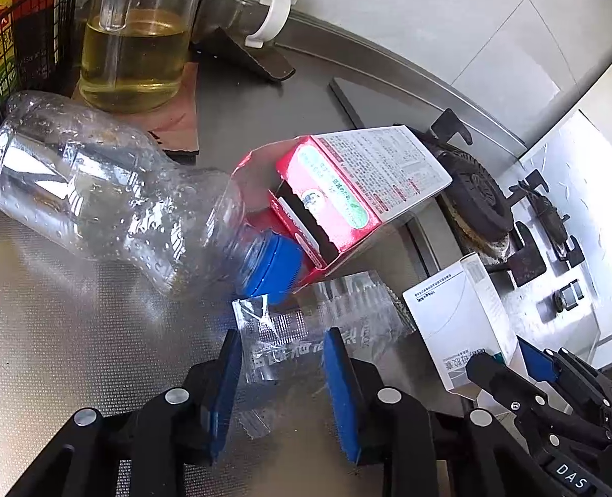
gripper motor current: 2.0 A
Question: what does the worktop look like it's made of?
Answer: it looks like textured stainless steel.

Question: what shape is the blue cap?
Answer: round, like a short cylinder

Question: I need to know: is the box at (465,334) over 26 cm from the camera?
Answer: Nope

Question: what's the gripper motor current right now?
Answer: the gripper motor current is 2.0 A.

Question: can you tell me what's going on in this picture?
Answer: a black and blue gripper is over a metal kitchen counter with an empty clear bottle, some opened boxes and a clear plastic wrapper, next to a gas stove.

